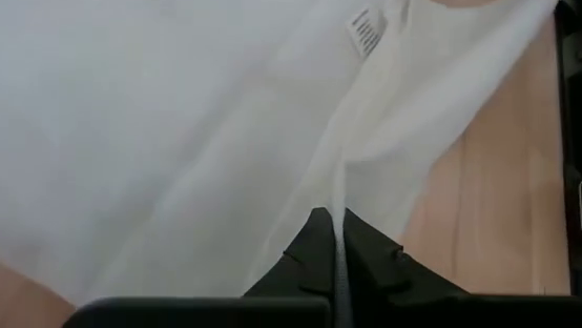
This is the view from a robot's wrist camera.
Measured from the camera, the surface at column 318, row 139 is 15.0 cm away.
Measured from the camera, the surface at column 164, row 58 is 12.7 cm away.
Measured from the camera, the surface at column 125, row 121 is 11.5 cm away.
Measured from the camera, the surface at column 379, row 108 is 16.3 cm away.
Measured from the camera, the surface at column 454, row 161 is 20.1 cm away.
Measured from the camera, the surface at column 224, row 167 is 12.8 cm away.
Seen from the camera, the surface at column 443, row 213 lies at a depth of 18.5 cm.
